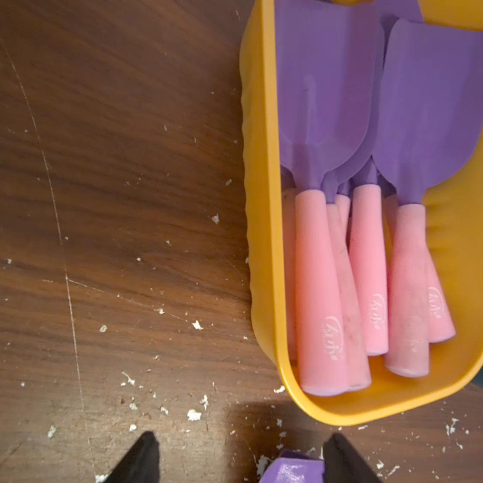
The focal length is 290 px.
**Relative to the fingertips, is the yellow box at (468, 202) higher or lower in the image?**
higher

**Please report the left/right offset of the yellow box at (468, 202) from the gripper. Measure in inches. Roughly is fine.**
right by 6 inches

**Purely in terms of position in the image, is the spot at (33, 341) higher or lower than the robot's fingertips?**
higher

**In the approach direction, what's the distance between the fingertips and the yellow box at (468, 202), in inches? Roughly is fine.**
5 inches

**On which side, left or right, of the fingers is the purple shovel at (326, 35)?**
right

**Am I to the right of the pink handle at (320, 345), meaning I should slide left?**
no

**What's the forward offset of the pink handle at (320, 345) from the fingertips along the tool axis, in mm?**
61 millimetres

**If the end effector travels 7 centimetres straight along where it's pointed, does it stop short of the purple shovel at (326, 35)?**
yes

